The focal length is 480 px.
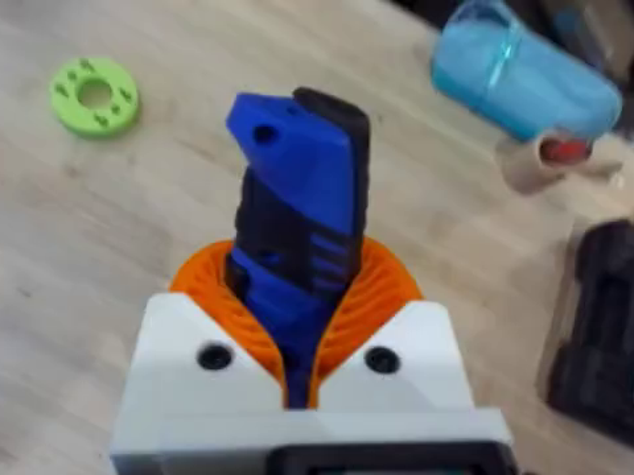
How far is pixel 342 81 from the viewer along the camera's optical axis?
1.966 feet

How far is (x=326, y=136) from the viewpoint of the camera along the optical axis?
132 millimetres

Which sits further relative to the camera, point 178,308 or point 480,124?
point 480,124

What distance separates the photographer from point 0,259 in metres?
0.453

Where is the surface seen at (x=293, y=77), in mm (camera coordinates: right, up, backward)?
(-29, 195, -583)

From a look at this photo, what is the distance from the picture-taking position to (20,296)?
45.1cm

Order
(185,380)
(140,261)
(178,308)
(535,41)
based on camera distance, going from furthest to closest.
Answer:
(535,41) → (140,261) → (178,308) → (185,380)

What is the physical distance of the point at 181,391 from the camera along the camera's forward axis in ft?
0.342

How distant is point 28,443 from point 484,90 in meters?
0.618

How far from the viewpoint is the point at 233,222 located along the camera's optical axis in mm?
523

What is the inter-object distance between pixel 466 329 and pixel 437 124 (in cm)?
25.4

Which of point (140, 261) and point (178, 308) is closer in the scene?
point (178, 308)

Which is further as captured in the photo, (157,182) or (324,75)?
(324,75)

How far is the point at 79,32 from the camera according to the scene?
0.526m

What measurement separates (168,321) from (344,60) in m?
0.546

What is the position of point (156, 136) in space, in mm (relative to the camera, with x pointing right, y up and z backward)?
(-178, 112, -522)

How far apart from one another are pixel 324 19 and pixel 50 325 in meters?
0.478

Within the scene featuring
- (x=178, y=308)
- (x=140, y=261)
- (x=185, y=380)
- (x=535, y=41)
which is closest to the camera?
(x=185, y=380)

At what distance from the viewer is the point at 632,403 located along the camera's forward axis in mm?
531

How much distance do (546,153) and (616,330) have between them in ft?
0.695

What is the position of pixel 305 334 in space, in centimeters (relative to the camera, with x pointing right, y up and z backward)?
(-0.4, -3.1, -15.6)

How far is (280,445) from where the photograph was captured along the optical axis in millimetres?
92

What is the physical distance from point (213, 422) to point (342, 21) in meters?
0.611
